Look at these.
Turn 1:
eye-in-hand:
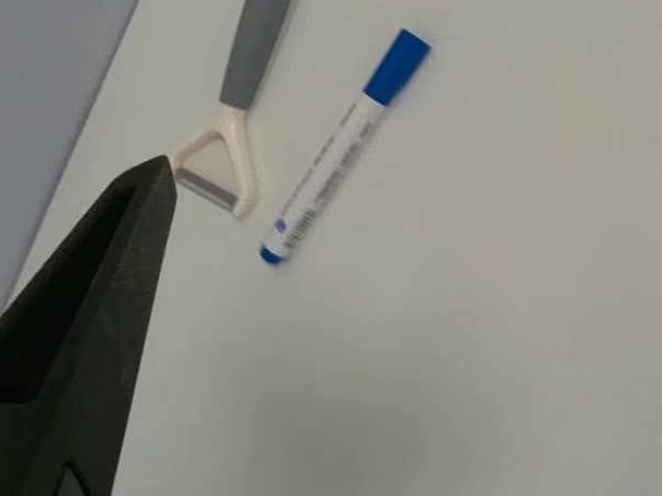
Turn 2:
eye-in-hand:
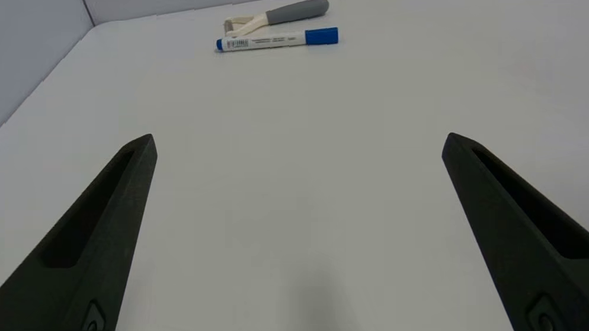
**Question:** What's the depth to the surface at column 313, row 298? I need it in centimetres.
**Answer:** 20.8 cm

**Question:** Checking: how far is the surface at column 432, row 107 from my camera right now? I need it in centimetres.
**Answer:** 33.4 cm

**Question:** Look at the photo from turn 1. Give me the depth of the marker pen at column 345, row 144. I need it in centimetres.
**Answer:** 36.9 cm

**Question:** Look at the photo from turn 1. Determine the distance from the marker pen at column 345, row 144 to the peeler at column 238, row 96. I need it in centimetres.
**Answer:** 7.8 cm

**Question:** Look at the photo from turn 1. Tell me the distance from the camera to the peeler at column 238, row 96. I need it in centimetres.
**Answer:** 40.5 cm

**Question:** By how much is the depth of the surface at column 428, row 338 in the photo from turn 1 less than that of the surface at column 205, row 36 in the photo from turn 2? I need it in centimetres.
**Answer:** 15.7 cm

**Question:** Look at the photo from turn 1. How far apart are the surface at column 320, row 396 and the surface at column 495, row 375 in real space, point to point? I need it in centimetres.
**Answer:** 10.2 cm

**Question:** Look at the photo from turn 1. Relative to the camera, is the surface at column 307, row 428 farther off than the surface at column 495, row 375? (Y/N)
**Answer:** Y

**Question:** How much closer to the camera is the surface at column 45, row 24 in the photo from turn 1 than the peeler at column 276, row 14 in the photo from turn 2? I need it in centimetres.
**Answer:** 8.3 cm

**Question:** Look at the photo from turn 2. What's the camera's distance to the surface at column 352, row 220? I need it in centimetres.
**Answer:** 24.7 cm

